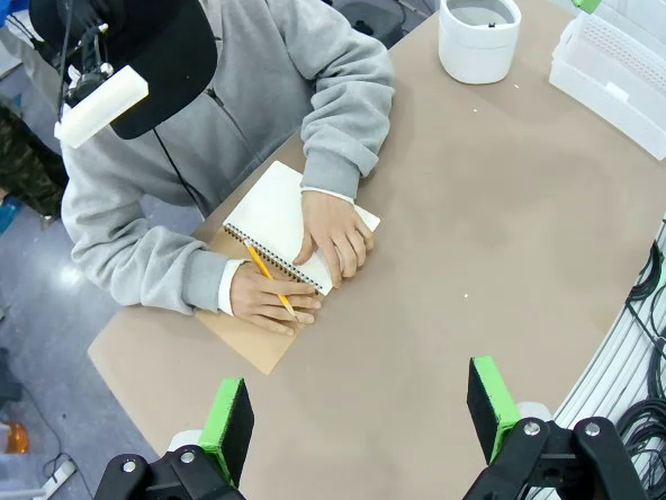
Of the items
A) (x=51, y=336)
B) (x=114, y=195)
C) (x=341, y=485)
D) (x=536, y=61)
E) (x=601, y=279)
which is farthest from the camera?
(x=51, y=336)

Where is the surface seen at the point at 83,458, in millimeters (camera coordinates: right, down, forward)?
(-1064, 895, 1348)

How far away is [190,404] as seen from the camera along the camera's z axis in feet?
1.801

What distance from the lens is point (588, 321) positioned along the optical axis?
0.508 meters

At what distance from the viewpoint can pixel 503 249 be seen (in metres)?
0.563

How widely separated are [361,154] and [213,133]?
9.96 inches

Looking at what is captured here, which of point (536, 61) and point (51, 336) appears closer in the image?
point (536, 61)

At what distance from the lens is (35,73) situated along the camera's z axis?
144.0cm

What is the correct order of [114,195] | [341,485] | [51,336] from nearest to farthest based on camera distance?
[341,485], [114,195], [51,336]

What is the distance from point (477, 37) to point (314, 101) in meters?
0.287

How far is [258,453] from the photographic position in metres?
0.514

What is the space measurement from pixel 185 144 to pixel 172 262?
20.3 centimetres

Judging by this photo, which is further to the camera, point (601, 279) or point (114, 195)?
point (114, 195)

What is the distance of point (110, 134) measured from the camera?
53.1cm

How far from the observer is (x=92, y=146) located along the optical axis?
523 millimetres

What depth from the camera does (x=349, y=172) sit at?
583 mm

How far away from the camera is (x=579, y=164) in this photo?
0.589m

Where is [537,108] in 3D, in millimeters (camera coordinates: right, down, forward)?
(366, -252, 635)

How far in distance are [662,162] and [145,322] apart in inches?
37.74

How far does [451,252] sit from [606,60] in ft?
1.857

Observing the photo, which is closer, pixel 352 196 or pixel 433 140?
pixel 352 196

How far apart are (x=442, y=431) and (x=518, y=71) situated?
0.640 meters

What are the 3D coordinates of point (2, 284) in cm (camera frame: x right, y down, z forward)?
(-183.3, 18.7, 172.5)
